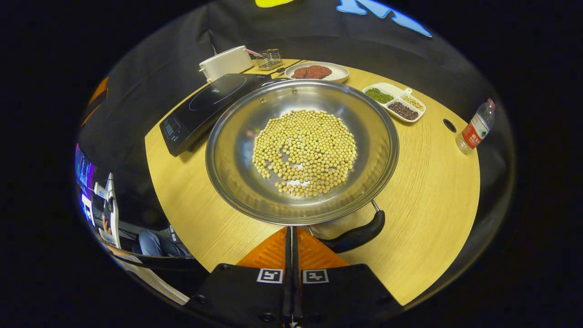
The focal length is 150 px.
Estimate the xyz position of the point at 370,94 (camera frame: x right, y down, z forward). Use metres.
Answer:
(0.197, -0.201, 0.290)

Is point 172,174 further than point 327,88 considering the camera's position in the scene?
Yes

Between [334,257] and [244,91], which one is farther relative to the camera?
[244,91]

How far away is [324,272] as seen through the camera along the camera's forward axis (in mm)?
60

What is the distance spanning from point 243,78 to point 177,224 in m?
0.458

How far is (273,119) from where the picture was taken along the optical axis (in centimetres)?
25.5

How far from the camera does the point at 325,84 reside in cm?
21.9

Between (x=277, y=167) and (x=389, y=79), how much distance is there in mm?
530

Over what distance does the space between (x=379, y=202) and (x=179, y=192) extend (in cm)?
36.8

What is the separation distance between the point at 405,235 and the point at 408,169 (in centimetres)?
12.3

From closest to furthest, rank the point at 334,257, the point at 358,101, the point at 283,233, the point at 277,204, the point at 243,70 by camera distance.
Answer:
the point at 334,257
the point at 283,233
the point at 277,204
the point at 358,101
the point at 243,70

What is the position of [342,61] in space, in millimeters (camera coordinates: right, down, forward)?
(205, -476, 431)

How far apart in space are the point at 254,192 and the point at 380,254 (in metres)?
0.199

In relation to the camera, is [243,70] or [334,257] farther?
[243,70]

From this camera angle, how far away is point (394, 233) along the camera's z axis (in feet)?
0.472

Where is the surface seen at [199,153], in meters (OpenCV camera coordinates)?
(-0.209, -0.030, 0.285)

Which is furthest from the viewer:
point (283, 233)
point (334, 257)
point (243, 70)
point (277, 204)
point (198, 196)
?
point (243, 70)

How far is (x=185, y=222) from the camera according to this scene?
201mm

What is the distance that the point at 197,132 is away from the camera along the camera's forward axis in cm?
26.6

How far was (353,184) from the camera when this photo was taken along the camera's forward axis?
17.6 cm

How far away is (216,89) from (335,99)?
0.358 meters

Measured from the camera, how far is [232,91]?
0.320m

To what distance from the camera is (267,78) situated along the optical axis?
13.16 inches
